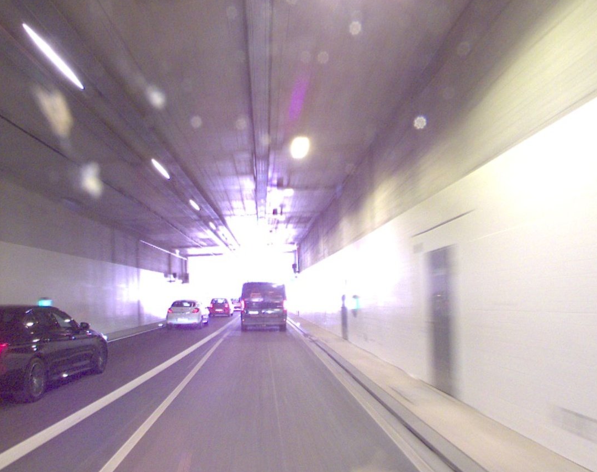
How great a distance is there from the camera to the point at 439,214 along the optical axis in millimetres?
8456

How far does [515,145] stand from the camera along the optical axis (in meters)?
6.06

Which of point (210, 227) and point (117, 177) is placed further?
point (210, 227)

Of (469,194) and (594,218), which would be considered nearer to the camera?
(594,218)

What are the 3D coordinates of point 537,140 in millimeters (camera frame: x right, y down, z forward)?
(2248, -875, 5580)

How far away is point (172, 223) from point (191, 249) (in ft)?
47.8

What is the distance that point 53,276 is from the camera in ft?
54.1

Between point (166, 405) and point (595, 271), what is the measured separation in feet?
18.3

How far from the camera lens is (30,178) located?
14522 mm

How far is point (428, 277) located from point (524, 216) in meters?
3.44

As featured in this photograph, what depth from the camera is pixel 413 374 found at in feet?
32.7

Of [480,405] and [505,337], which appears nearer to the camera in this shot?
[505,337]

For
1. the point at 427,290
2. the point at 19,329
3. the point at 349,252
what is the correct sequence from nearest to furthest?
1. the point at 19,329
2. the point at 427,290
3. the point at 349,252

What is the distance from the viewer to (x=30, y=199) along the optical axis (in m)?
15.3

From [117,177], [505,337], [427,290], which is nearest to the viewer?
[505,337]

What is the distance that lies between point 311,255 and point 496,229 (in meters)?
22.4

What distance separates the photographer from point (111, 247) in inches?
891

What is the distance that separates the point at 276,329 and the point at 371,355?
1086cm

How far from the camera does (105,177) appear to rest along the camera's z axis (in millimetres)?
15031

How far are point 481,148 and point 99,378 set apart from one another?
25.7 ft

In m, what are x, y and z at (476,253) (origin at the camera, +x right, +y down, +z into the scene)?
(2.19, 0.25, 7.04)

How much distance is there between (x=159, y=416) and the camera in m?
6.77

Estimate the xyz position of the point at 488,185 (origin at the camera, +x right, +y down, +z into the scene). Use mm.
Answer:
(2186, -551, 6727)
